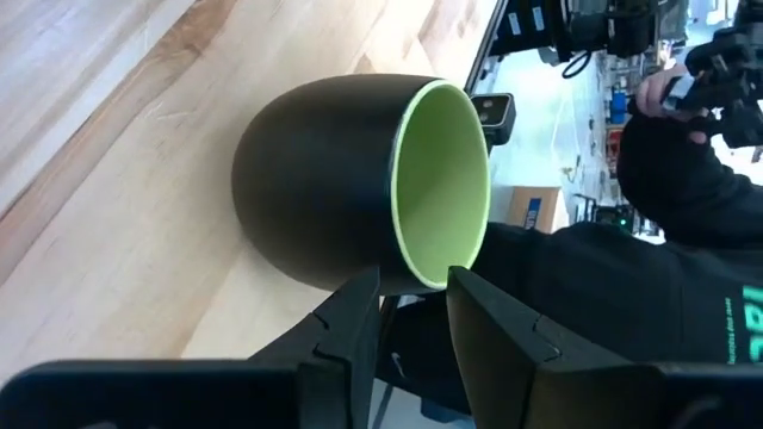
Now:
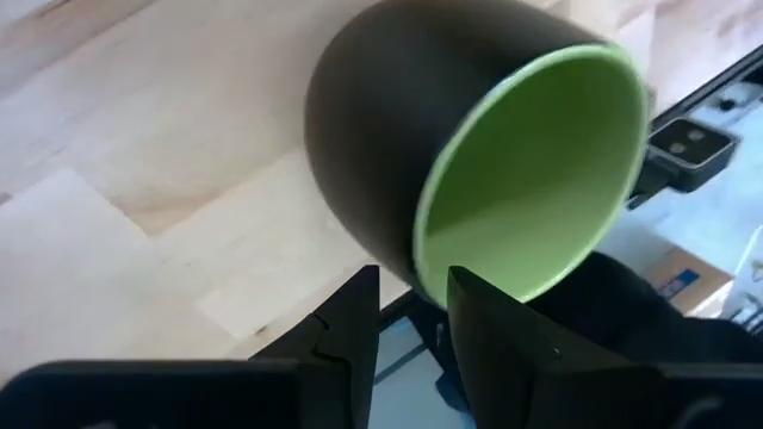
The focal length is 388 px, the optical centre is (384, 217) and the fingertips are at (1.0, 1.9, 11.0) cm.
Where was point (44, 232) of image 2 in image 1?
out of view
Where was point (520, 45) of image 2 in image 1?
[394, 102]
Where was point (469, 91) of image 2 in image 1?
[379, 145]
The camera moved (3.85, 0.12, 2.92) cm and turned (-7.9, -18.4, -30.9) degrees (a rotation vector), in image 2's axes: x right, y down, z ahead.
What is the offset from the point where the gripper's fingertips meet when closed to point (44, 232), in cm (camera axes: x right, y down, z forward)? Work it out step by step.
In image 1: out of view, so can't triangulate
Estimated depth ≈ 16.3 cm
Right of the camera ≈ -14.5 cm
Down from the camera ≈ 0.7 cm
From the fingertips = (right, down, depth) - fingertips = (-14.5, 0.7, 16.3) - (1.0, 1.9, 11.0) = (-15.5, -1.2, 5.3) cm
Between the fingers? no
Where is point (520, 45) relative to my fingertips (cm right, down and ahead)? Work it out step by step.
In image 1: (394, 102)
Lens distortion: small
With the camera's turn undone = (394, 102) rotated by (7.9, 18.4, 30.9) degrees = (606, 91)
Parallax in x = 606 - 520 = 86 px
Pixels from centre = 606 - 384 = 222 px
Depth = (focal length * move right - pixels from centre * move ahead) / parallax = (388 * 3.85 - 222 * 2.92) / 86 = (1493.8 - 648.24) / 86 = 845.56 / 86 = 9.8 cm
Right of the camera = (x - centre x) * depth / focal length = (520 - 384) * 9.8 / 388 = 3.4 cm
Down from the camera = (y - centre y) * depth / focal length = (45 - 217) * 9.8 / 388 = -4.3 cm
From the fingertips = (right, down, depth) - fingertips = (3.4, -4.3, 9.8) - (1.0, 1.9, 11.0) = (2.4, -6.2, -1.2) cm
Between the fingers? no
